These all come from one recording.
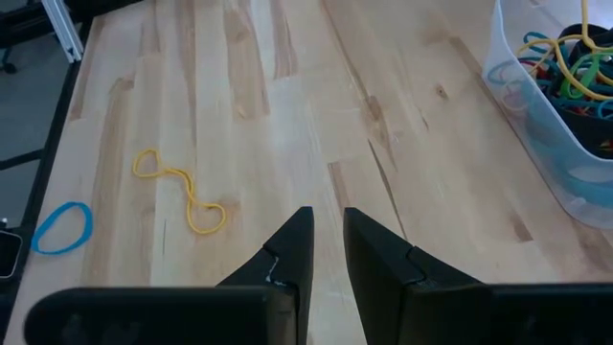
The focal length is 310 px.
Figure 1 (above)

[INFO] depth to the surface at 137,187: 12.9 inches
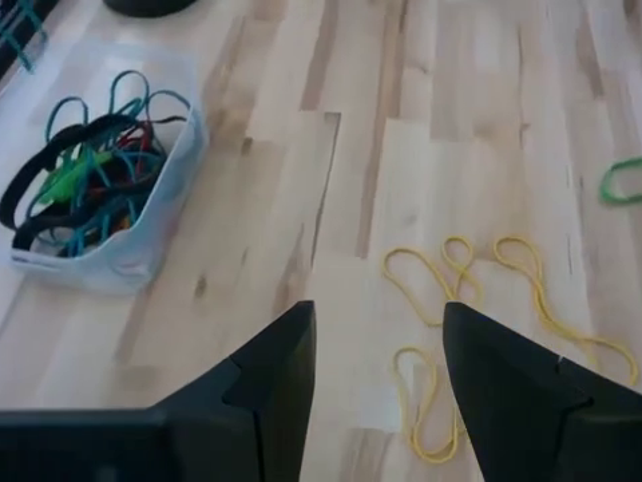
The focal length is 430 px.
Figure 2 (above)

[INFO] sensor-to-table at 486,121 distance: 16.5 inches
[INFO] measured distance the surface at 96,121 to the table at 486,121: 13.9 inches
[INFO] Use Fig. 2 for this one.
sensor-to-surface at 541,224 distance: 14.3 inches
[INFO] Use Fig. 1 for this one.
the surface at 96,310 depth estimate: 1.3 inches
